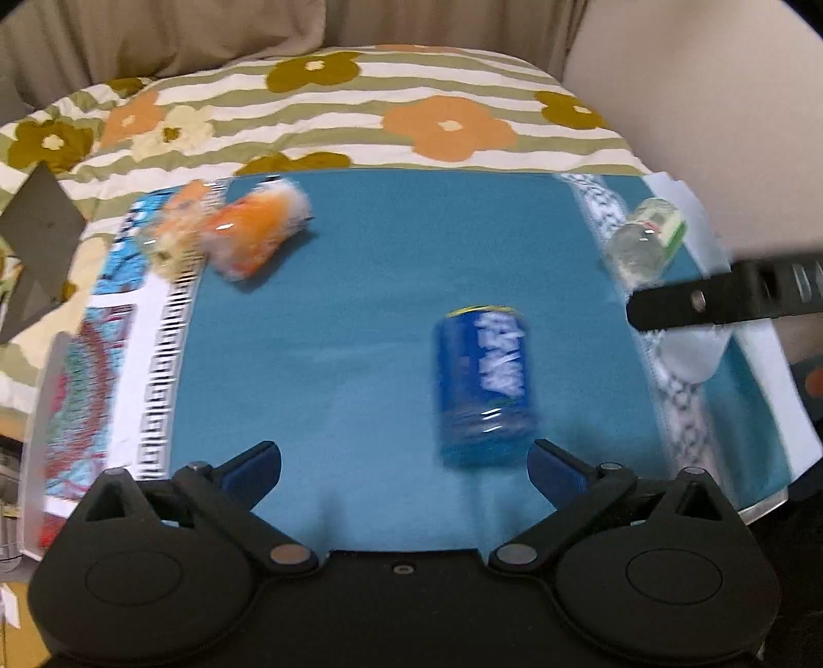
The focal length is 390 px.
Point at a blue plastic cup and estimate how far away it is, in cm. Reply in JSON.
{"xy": [484, 386], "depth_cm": 21.1}
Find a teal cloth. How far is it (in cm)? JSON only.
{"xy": [360, 309], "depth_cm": 30.0}
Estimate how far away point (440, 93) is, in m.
0.786
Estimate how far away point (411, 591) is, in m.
0.053
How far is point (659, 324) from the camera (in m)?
0.135
